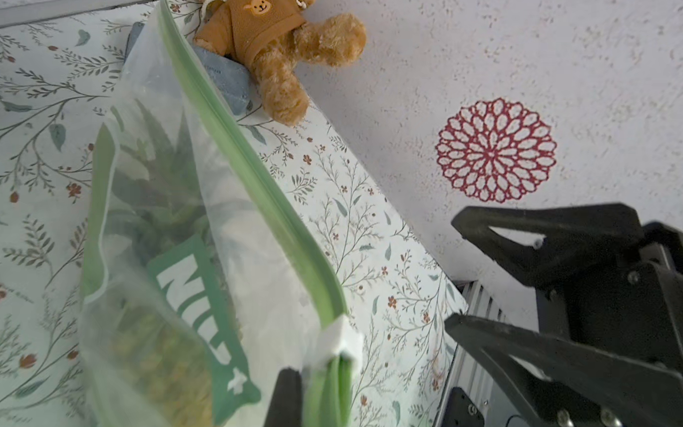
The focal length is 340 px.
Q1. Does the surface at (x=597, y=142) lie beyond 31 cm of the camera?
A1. yep

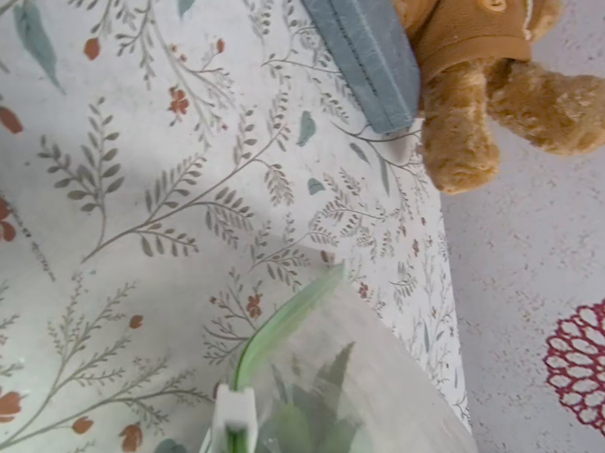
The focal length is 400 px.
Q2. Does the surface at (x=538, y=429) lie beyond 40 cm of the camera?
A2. yep

